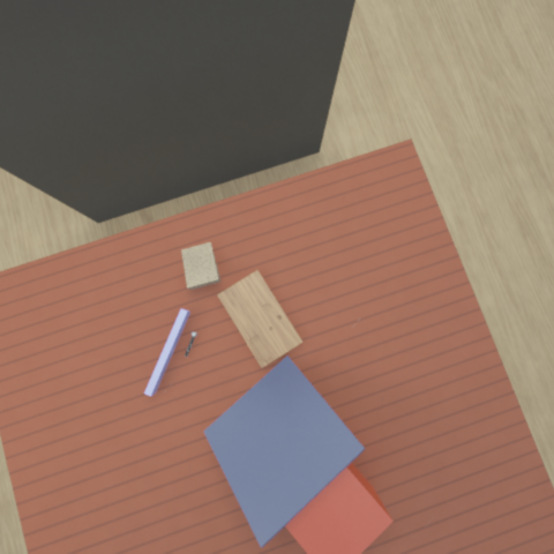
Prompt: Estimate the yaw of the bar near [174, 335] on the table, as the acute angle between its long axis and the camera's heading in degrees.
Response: Approx. 24°

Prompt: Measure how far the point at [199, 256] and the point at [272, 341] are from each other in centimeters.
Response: Approx. 18.2 cm

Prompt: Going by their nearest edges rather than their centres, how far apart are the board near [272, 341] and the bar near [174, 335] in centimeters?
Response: Approx. 5.2 cm

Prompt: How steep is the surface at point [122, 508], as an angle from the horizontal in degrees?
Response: Approx. 0°

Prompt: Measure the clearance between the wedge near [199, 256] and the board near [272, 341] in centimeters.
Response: Approx. 1.7 cm

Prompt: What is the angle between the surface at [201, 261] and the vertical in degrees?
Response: Approx. 68°

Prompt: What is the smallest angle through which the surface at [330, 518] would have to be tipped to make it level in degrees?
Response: Approx. 0°

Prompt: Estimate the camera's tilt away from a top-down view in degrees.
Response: Approx. 7°

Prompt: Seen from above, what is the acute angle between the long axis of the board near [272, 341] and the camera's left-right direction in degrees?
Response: Approx. 58°

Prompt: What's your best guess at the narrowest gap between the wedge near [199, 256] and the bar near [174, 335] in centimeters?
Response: Approx. 3.4 cm

